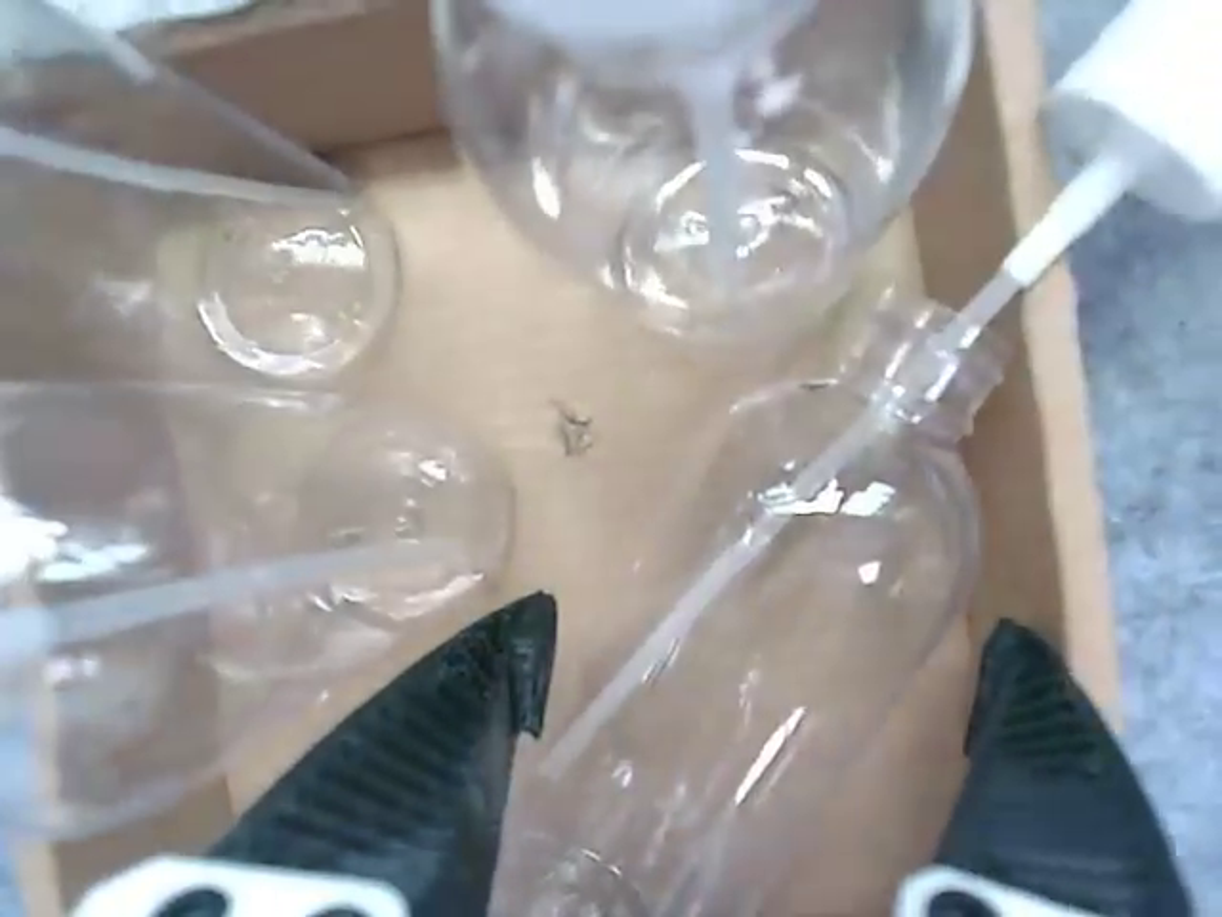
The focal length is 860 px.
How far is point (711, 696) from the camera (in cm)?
15.1
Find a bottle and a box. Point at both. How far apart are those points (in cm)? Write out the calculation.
Bottle: at (669, 803), depth ≈ 15.3 cm
Box: at (499, 342), depth ≈ 15.5 cm
Offset across the image ≈ 8.7 cm
Depth offset = 15.5 - 15.3 = 0.2 cm
Total distance = √(offset across the image² + depth offset²) = √(8.7² + 0.2²) = 8.7 cm
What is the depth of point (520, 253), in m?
0.153
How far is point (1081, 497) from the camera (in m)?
0.103
